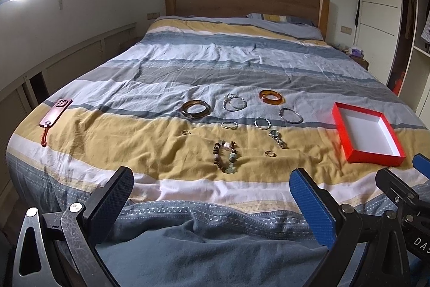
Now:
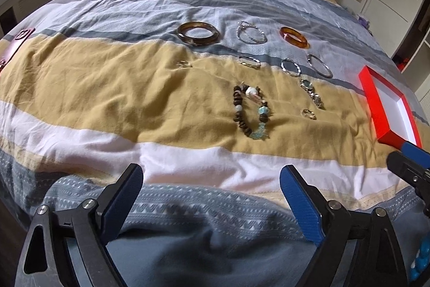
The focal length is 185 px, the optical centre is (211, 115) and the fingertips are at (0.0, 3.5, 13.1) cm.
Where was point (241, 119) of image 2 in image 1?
[218, 162]
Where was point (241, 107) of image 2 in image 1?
[217, 155]
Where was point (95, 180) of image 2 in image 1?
[132, 199]
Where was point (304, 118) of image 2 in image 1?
[264, 157]
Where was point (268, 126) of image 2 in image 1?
[237, 164]
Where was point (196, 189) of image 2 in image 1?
[187, 201]
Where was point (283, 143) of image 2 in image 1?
[246, 173]
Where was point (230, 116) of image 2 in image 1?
[212, 161]
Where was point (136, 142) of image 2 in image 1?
[157, 179]
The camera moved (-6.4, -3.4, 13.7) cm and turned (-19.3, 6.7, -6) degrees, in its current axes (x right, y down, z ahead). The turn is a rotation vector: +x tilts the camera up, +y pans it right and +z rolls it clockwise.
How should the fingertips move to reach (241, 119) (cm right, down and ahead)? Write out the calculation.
In image 1: (218, 162)
Lens distortion: small
Without the rotation = (218, 162) rotated by (19.3, -6.7, 6) degrees = (195, 98)
Parallax in x = 195 - 241 = -46 px
Pixels from centre = 195 - 211 = -16 px
Depth = (focal length * move right - pixels from centre * move ahead) / parallax = (185 * (-6.4) - (-16) * 13.7) / (-46) = (-1184 - (-219.2)) / (-46) = -964.8 / (-46) = 21.0 cm
Right of the camera = (x - centre x) * depth / focal length = (241 - 211) * 21.0 / 185 = 3.4 cm
Down from the camera = (y - centre y) * depth / focal length = (119 - 115) * 21.0 / 185 = 0.5 cm
Offset = (right, down, depth) - fingertips = (3.4, 0.5, 21.0) - (0.0, 3.5, 13.1) = (3.4, -3.0, 7.9) cm
Between the fingers? no
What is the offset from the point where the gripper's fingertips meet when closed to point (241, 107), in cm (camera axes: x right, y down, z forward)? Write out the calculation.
In image 1: (217, 155)
Lens distortion: small
Without the rotation = (217, 155) rotated by (19.3, -6.7, 6) degrees = (194, 91)
Parallax in x = 194 - 241 = -47 px
Pixels from centre = 194 - 211 = -17 px
Depth = (focal length * move right - pixels from centre * move ahead) / parallax = (185 * (-6.4) - (-17) * 13.7) / (-47) = (-1184 - (-232.9)) / (-47) = -951.1 / (-47) = 20.2 cm
Right of the camera = (x - centre x) * depth / focal length = (241 - 211) * 20.2 / 185 = 3.3 cm
Down from the camera = (y - centre y) * depth / focal length = (107 - 115) * 20.2 / 185 = -0.9 cm
Offset = (right, down, depth) - fingertips = (3.3, -0.9, 20.2) - (0.0, 3.5, 13.1) = (3.3, -4.4, 7.1) cm
Between the fingers? no
